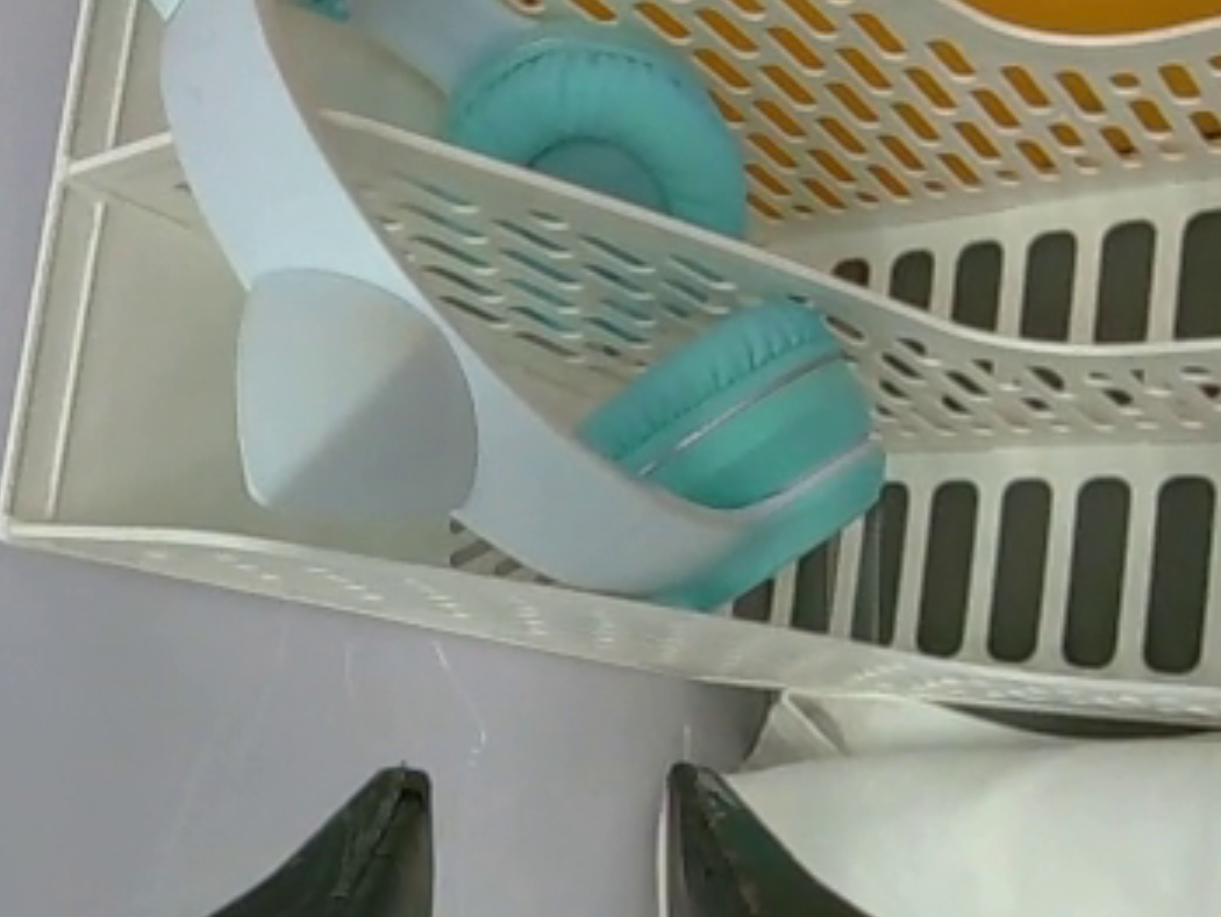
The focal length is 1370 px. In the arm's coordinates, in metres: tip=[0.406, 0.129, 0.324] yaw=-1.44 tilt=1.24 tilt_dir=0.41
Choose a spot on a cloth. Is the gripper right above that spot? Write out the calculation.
Cloth: at (1194, 901)
Going straight down, the gripper lands at: (1214, 909)
Gap right in the picture ≈ -0.004 m
Gap up in the picture ≈ 0.003 m
Picture right, in the arm's axes = (cos(yaw), sin(yaw)) = (cos(-1.44), sin(-1.44)) = (0.130, -0.991)
Picture up, in the arm's axes = (-sin(yaw), cos(yaw)) = (0.991, 0.130)
Move = gap right × picture right + gap up × picture up = -0.004 × (0.130, -0.991) + 0.003 × (0.991, 0.130) = (0.002, 0.004) m
Target = tip + move = (0.406, 0.129) + (0.002, 0.004) = (0.408, 0.133) m
Length of the move = √(0.002² + 0.004²) = 0.004 m
Lined up (within 0.02 m)? 0.004 < 0.02, so yes
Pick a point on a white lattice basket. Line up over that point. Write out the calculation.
White lattice basket: at (1219, 308)
Going straight down, the gripper lands at: (1214, 909)
Gap right in the picture ≈ 0.017 m
Gap up in the picture ≈ 0.172 m
Picture right, in the arm's axes = (cos(yaw), sin(yaw)) = (cos(-1.44), sin(-1.44)) = (0.130, -0.991)
Picture up, in the arm's axes = (-sin(yaw), cos(yaw)) = (0.991, 0.130)
Move = gap right × picture right + gap up × picture up = 0.017 × (0.130, -0.991) + 0.172 × (0.991, 0.130) = (0.173, 0.006) m
Target = tip + move = (0.406, 0.129) + (0.173, 0.006) = (0.579, 0.135) m
Length of the move = √(0.173² + 0.006²) = 0.173 m
Already lined up (within 0.02 m)? 0.173 ≥ 0.02, so no
